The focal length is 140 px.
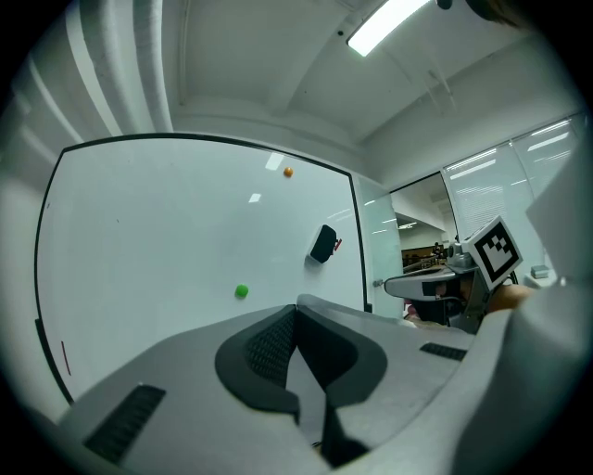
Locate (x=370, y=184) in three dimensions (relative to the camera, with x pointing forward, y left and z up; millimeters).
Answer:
(1977, -1160, 847)

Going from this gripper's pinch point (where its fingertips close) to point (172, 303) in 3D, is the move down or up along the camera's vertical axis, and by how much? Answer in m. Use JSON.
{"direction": "down", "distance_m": 0.095}

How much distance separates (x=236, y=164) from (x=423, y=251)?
3935 millimetres

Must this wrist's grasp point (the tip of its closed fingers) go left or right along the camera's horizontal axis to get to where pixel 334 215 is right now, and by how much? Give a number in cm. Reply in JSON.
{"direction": "right", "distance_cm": 13.4}

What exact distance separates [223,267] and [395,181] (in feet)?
9.182

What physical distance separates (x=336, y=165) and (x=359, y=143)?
134.6cm

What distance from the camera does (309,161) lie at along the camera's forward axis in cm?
49.1

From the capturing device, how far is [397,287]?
0.172 m

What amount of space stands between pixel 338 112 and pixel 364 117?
0.483m

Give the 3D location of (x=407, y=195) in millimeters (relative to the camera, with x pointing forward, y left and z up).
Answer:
(2224, -2134, 822)

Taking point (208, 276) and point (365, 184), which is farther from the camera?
point (365, 184)

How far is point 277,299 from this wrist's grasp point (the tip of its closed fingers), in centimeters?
27.2

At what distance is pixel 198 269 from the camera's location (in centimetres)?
27.8

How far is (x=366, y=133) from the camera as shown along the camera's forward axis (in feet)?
7.054

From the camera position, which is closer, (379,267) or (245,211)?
(245,211)

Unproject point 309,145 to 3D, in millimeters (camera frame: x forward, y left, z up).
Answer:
(1766, -178, 1314)

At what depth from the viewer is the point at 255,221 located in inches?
14.18

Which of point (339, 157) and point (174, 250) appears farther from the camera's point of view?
point (339, 157)

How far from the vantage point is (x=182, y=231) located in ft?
0.895

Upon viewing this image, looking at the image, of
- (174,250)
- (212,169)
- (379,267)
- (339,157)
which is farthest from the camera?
(339,157)

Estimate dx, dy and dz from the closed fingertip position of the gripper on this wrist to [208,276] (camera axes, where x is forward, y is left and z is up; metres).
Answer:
(0.176, 0.209, -0.037)

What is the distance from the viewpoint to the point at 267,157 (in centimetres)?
40.9

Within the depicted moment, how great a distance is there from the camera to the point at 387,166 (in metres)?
2.122

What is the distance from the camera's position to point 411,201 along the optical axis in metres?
2.302

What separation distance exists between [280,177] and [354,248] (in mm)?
375

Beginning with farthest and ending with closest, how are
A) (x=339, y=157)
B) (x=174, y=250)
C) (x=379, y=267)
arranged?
(x=339, y=157), (x=379, y=267), (x=174, y=250)

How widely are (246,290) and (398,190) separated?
292.6 cm
